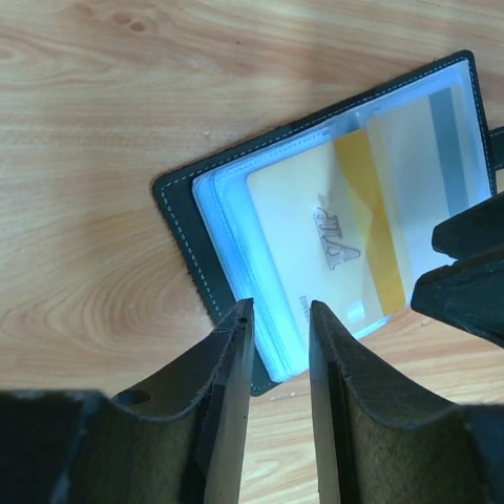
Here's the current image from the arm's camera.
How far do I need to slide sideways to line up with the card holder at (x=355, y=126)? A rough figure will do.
3 cm to the right
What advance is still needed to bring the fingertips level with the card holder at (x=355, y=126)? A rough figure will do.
around 8 cm
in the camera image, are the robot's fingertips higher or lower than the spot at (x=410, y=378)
higher
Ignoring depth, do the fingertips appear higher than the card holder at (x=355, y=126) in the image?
no
